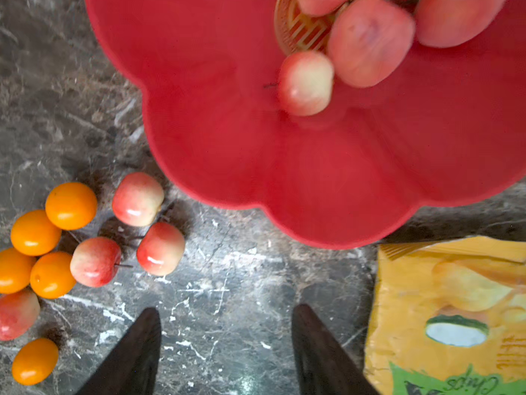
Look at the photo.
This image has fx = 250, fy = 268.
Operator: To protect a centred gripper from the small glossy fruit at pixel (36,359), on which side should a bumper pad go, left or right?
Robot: left
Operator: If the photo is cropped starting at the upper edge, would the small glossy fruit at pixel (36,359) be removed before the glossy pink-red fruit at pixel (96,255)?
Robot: no
